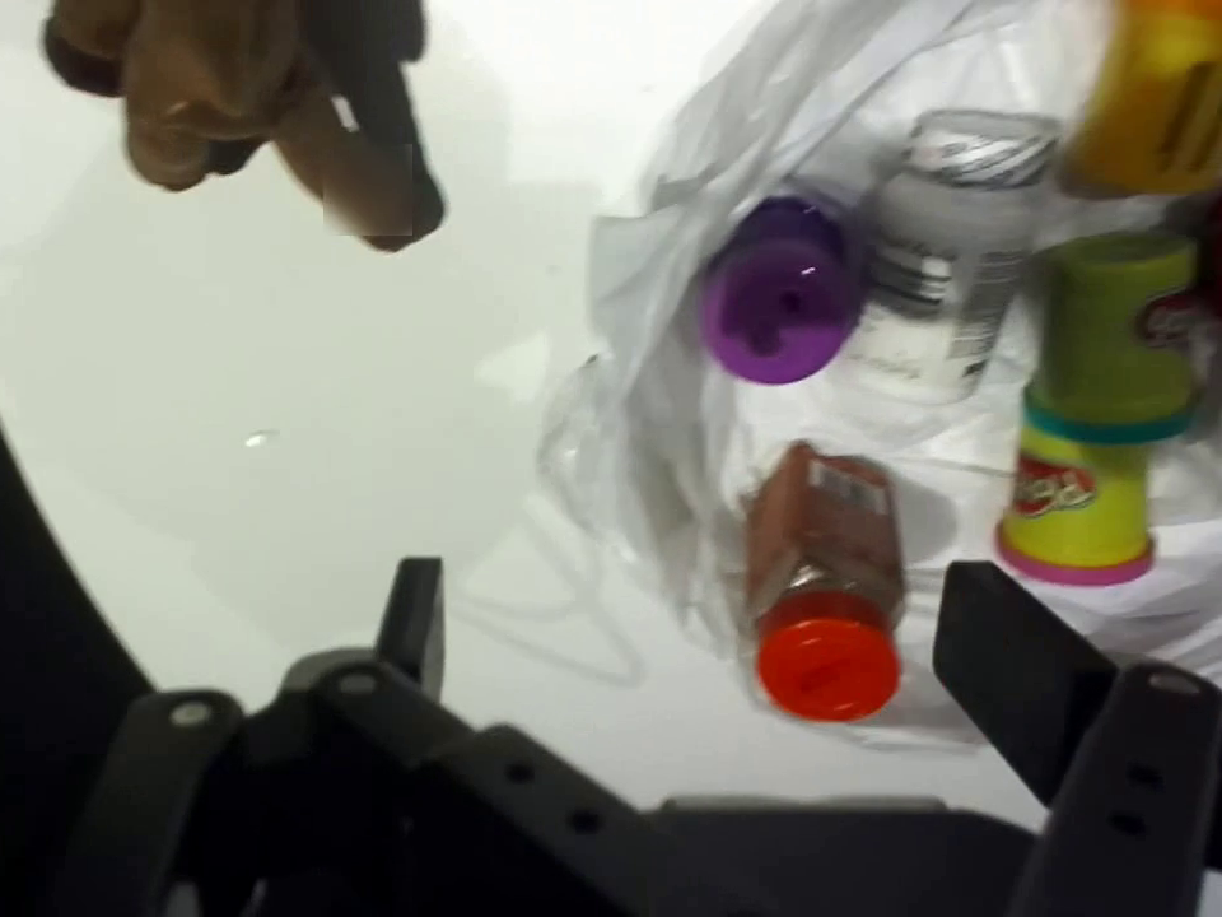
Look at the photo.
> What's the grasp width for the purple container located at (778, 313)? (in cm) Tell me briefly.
The real-world width of the purple container located at (778, 313) is close to 4.8cm.
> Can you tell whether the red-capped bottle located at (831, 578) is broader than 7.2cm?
No
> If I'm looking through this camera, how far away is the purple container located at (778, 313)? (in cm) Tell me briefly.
From the viewpoint of this photo, the purple container located at (778, 313) is 28.7cm away.
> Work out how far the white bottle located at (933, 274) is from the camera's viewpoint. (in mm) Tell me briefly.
Looking through the camera, the white bottle located at (933, 274) is about 283mm away.
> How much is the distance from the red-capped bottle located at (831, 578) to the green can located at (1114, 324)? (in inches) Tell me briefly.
From the red-capped bottle located at (831, 578) to the green can located at (1114, 324) it is 4.5in.
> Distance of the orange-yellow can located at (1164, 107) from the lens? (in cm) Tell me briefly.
The depth of the orange-yellow can located at (1164, 107) is 25.1cm.
